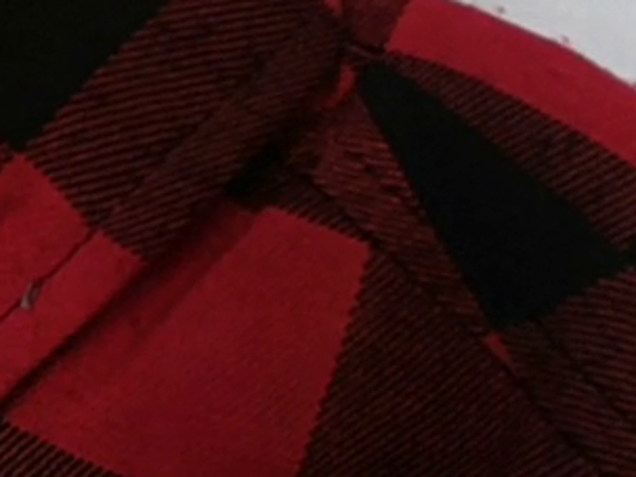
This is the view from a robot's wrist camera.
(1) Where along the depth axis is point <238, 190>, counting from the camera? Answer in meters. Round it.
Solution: About 0.10 meters.
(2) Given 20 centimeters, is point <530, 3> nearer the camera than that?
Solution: yes
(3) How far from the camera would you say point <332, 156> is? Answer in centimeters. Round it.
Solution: It's roughly 10 centimeters from the lens.
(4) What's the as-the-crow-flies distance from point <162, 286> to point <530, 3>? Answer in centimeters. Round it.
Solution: My estimate is 7 centimeters.
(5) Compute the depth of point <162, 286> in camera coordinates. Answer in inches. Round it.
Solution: The camera is 4 inches from point <162, 286>.
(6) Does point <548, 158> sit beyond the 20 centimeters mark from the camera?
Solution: no
